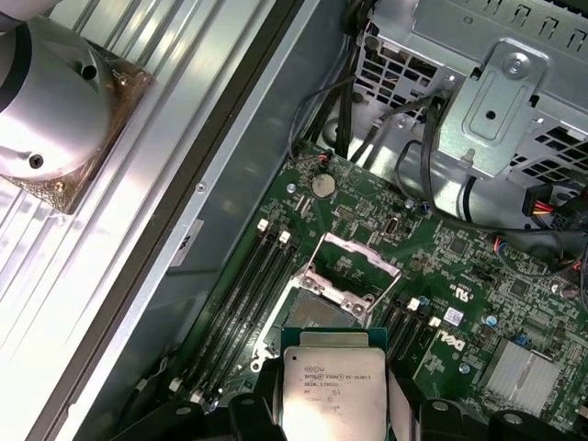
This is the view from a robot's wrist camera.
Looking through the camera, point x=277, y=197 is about 315 mm away.
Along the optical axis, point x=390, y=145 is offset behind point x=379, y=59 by 62 mm.
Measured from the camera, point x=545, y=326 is 290 mm away.
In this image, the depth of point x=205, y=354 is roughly 303 mm.
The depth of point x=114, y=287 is 163 mm.
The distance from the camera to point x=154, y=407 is 303 mm.
